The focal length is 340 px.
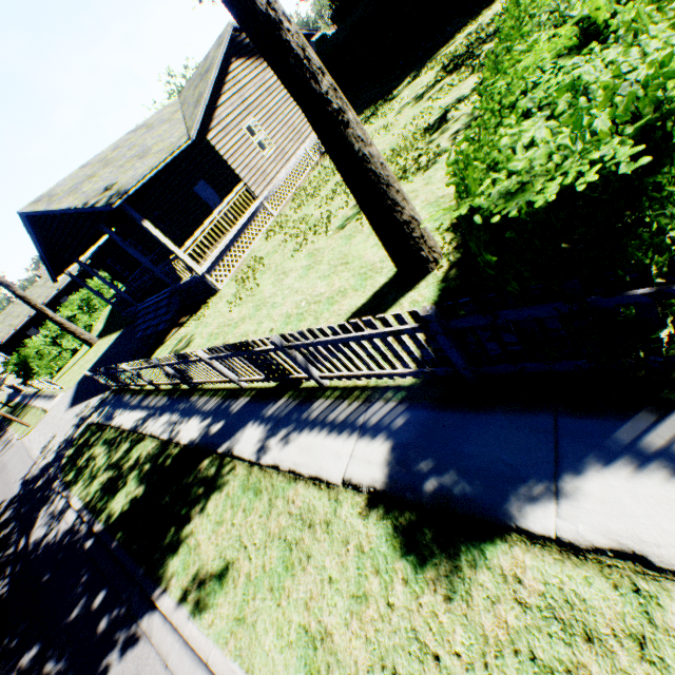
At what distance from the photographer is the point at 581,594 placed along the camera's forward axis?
231cm

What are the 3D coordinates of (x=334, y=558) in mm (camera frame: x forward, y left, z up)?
(3545, 28, -2321)

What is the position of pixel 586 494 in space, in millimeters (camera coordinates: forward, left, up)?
(2633, -1946, -1222)

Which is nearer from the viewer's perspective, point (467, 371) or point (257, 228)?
point (467, 371)

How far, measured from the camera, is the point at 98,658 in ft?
16.0

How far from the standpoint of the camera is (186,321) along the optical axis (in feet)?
45.0

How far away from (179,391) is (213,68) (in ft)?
44.6

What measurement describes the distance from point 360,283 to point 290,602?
542 cm

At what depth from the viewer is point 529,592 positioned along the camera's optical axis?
2.47 m

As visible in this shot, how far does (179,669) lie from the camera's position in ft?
13.0

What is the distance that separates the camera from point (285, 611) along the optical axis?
3512 mm

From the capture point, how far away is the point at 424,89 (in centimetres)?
1433

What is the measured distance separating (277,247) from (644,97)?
469 inches

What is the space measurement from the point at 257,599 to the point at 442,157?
381 inches

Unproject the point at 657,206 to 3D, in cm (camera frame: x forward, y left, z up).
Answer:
(215, -204, 84)

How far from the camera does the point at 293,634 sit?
10.9 feet

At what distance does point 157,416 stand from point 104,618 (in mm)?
4578

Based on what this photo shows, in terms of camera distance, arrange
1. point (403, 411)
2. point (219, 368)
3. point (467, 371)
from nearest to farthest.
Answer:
point (467, 371) < point (403, 411) < point (219, 368)

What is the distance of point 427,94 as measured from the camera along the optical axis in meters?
13.5

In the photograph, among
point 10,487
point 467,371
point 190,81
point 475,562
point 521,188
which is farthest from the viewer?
point 190,81

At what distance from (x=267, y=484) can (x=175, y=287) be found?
484 inches

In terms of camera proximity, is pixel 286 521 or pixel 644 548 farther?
pixel 286 521

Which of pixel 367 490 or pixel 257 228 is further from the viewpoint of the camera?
pixel 257 228
